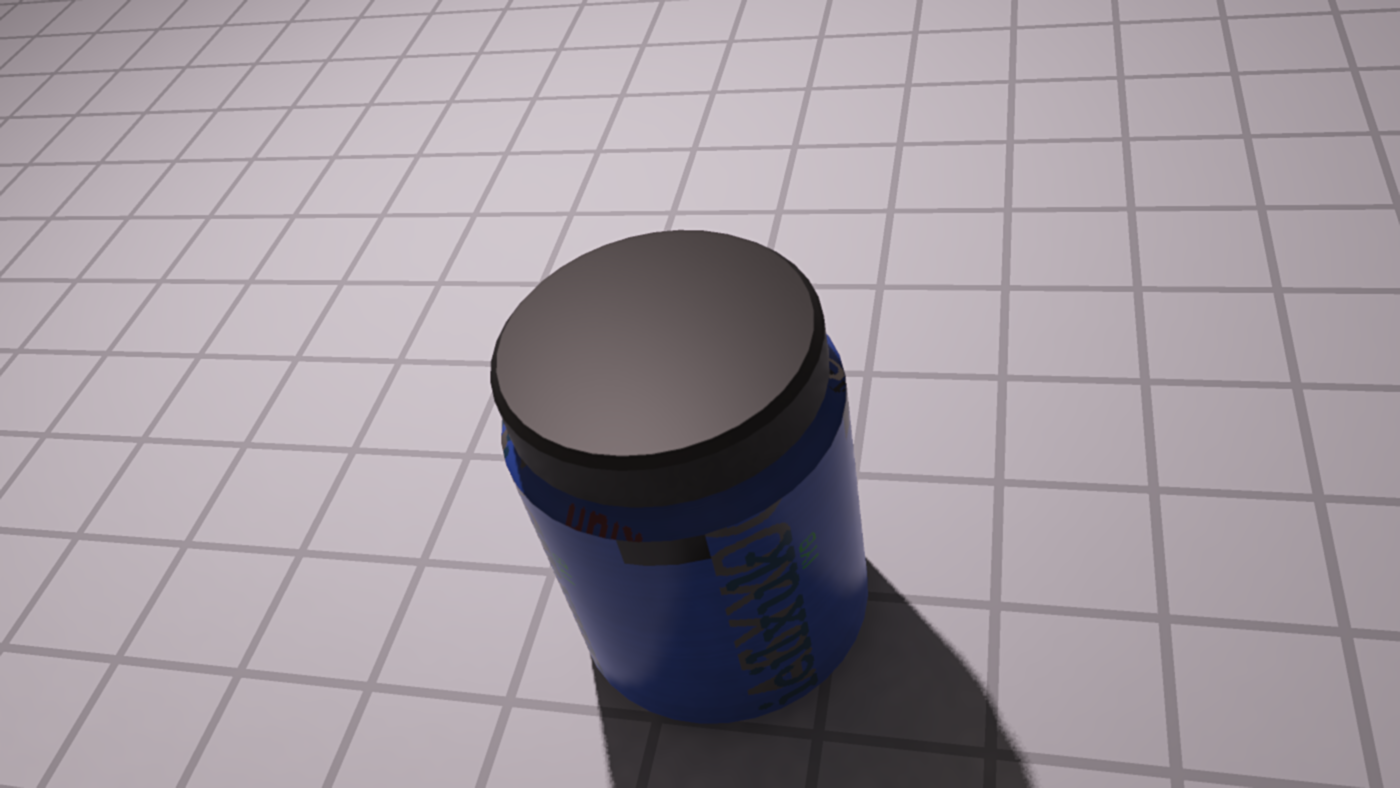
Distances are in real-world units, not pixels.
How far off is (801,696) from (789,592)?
1.67 inches

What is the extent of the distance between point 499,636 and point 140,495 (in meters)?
0.143

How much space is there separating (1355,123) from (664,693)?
31.2cm

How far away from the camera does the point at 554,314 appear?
241mm

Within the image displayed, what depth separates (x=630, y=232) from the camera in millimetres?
420

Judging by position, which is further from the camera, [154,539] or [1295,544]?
[154,539]

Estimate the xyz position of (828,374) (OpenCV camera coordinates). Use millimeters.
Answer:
(26, -4, 233)

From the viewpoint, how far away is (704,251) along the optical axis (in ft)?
0.812

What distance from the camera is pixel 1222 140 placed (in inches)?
15.75

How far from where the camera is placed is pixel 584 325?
237 millimetres

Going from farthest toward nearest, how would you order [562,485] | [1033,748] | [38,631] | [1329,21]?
[1329,21] → [38,631] → [1033,748] → [562,485]

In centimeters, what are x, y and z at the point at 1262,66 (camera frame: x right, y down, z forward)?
(20.8, -12.1, 42.6)

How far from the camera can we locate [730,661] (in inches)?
9.99

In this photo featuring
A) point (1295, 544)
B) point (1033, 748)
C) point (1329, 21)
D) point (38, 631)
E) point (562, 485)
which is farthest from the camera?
point (1329, 21)

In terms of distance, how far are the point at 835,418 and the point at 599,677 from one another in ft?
0.345

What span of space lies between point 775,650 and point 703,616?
2.5 centimetres

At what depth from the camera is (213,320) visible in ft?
1.395

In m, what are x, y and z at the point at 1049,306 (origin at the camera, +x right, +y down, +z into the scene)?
(0.109, -0.027, 0.359)

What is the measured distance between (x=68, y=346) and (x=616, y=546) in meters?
0.304

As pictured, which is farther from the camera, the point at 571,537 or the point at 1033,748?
the point at 1033,748

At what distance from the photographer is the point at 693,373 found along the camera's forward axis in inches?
8.76

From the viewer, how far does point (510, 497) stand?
0.341 m

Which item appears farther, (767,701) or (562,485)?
(767,701)
